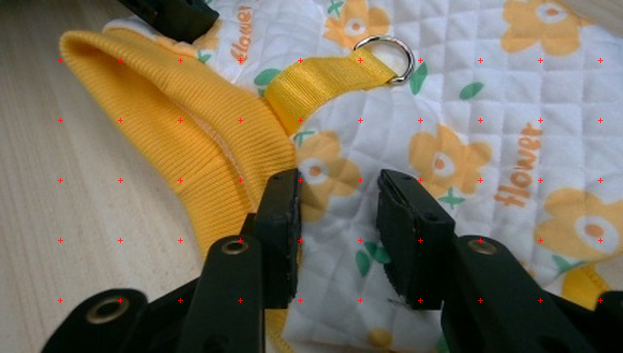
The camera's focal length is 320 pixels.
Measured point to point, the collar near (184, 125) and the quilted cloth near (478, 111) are 10.3 cm apart.
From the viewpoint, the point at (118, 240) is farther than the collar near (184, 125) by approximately 2.1 cm.
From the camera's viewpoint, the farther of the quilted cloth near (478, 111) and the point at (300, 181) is the quilted cloth near (478, 111).
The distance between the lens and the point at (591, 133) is 10.3 cm.
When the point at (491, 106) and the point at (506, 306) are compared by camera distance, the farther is the point at (491, 106).
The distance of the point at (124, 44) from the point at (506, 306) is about 12.1 cm.
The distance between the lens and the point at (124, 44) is 10.1 cm.
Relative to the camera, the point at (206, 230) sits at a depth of 9.7 cm.
